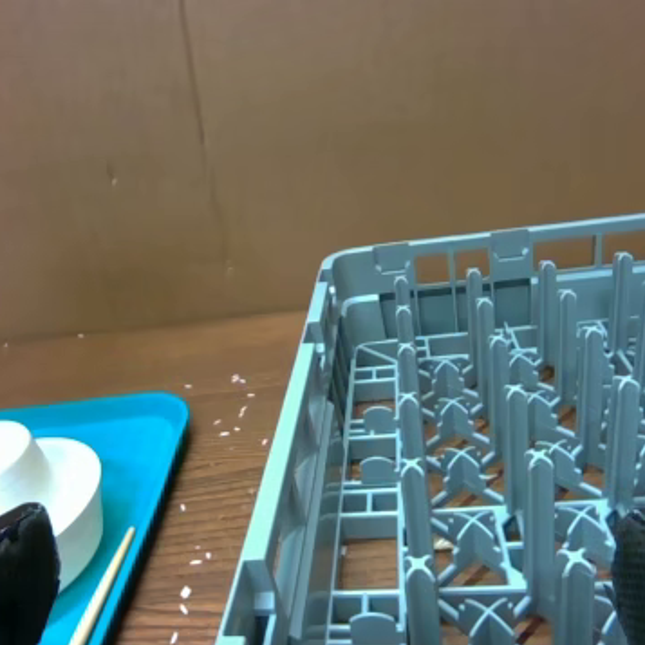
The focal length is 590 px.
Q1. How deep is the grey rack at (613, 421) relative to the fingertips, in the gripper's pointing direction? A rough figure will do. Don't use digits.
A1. seventeen centimetres

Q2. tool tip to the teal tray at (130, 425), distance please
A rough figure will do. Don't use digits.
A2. forty-two centimetres

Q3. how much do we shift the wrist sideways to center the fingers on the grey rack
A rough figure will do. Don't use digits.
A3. fourteen centimetres right

